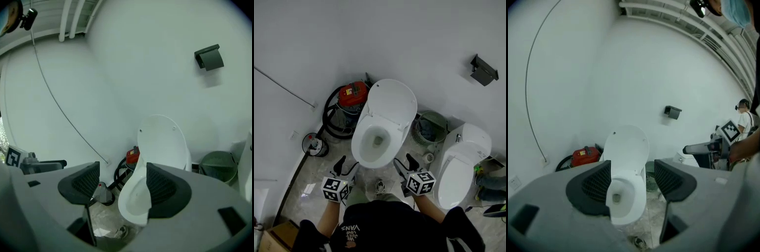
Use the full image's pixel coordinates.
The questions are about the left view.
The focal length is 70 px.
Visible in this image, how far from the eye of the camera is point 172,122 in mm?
389

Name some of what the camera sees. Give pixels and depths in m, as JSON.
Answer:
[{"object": "seat", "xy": [164, 142], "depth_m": 0.460}]

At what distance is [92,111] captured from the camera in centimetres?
88.1

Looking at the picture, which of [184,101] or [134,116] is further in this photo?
[134,116]

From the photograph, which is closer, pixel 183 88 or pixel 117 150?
pixel 183 88

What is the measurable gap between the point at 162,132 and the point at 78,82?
3.604 feet

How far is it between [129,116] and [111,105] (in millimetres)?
310

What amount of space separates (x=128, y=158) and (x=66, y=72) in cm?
138.1

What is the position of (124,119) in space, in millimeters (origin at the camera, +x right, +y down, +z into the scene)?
(-19, -99, 1195)

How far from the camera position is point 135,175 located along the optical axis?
563 mm

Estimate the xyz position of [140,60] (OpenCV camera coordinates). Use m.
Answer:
(0.157, -0.643, 0.594)

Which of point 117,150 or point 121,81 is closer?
point 121,81

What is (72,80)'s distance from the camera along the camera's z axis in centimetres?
73.7

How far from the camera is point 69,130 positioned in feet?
2.293

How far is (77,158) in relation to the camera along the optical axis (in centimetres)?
71.2

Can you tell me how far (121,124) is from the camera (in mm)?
1147

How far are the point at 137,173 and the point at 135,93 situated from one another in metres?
0.841

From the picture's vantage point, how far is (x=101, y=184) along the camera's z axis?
2.575ft
